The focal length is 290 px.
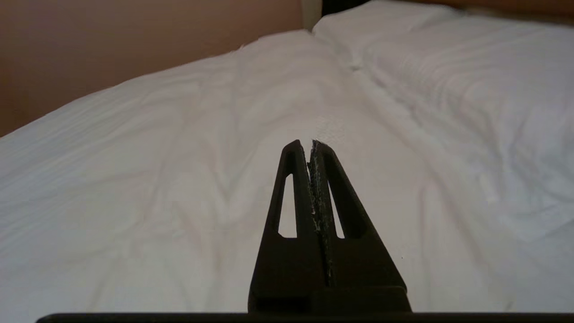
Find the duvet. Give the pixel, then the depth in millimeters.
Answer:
(179, 179), 648 millimeters

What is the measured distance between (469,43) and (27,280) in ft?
3.613

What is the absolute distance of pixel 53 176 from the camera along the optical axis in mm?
802

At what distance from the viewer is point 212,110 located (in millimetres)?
954

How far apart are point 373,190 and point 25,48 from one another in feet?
9.212

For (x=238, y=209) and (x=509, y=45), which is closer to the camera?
(x=238, y=209)

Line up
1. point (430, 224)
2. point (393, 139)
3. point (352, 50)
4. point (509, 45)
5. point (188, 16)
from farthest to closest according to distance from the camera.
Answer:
1. point (188, 16)
2. point (352, 50)
3. point (509, 45)
4. point (393, 139)
5. point (430, 224)

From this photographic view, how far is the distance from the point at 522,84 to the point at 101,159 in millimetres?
1018

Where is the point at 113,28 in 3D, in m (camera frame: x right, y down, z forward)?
(-1.288, -0.985, 2.132)

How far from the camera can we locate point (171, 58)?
233.0cm

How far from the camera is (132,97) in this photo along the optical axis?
1.302 m

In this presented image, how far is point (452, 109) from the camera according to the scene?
561mm

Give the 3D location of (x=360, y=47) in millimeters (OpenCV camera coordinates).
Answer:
(264, -416, 1052)

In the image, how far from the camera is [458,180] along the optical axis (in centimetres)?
48.2

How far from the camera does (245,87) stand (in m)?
0.991

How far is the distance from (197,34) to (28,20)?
113.6cm

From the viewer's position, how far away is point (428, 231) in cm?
33.9

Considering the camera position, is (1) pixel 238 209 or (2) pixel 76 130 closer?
(1) pixel 238 209
